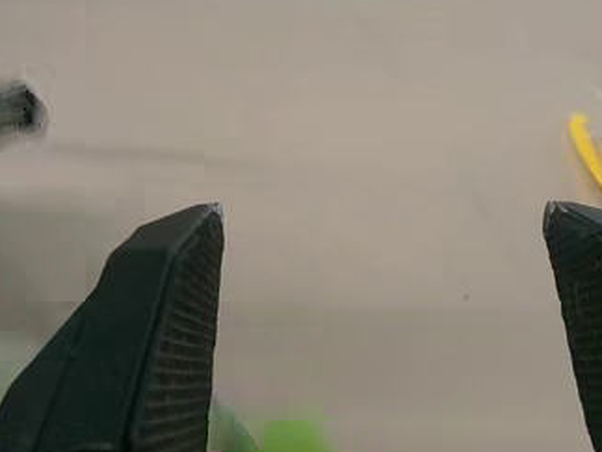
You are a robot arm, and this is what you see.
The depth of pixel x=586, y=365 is 9.2cm.
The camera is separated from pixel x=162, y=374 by 7.0cm.
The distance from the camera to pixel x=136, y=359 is 6.8cm.
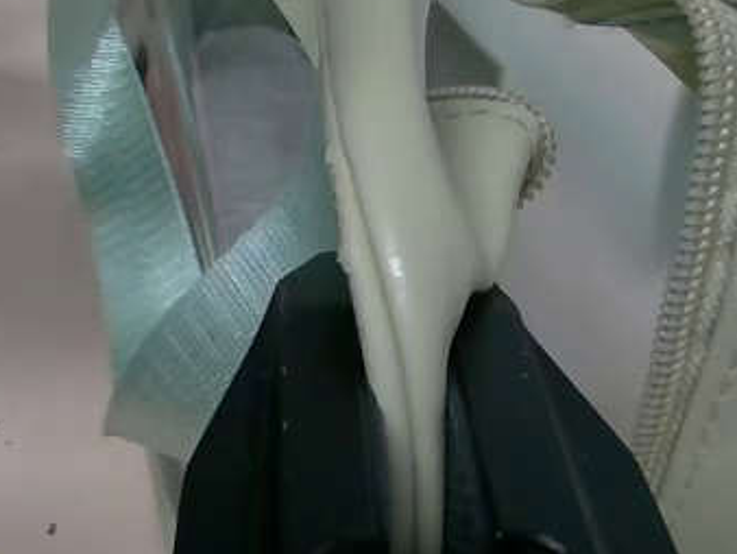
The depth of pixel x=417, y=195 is 7.3cm.
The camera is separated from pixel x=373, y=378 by 6.8cm.
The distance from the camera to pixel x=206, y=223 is 17.2cm.
